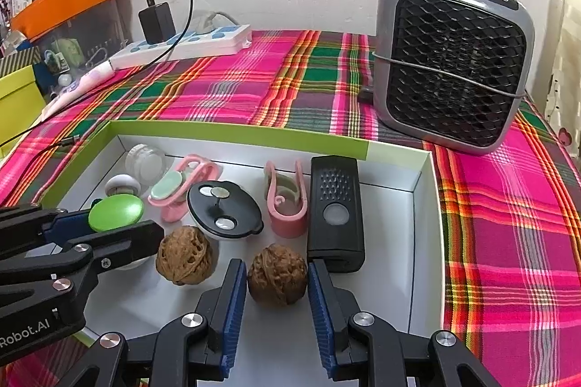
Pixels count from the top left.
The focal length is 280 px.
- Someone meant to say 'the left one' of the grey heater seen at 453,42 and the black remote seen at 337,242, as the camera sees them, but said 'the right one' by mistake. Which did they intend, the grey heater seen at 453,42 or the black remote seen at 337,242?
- The black remote
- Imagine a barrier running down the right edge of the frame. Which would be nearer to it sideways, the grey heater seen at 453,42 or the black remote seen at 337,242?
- The grey heater
